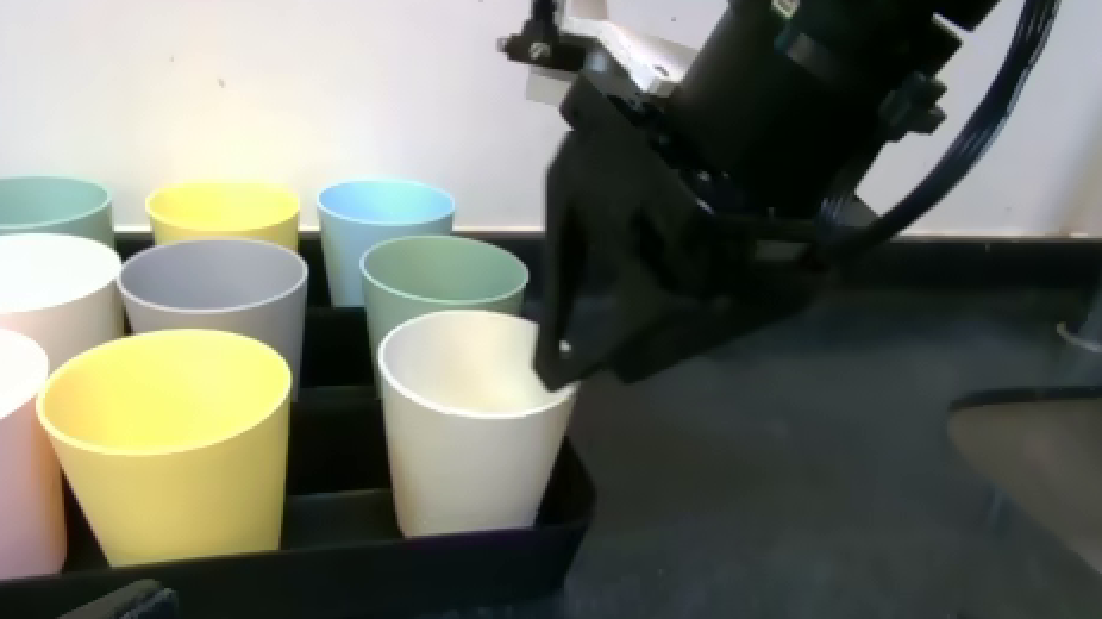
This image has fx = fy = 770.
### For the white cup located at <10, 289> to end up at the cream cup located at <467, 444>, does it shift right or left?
Right.

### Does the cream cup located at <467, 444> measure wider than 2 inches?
Yes.

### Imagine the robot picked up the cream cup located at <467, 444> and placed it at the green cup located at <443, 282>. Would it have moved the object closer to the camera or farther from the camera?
Farther.

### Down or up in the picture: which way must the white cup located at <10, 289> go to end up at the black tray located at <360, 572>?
Down.

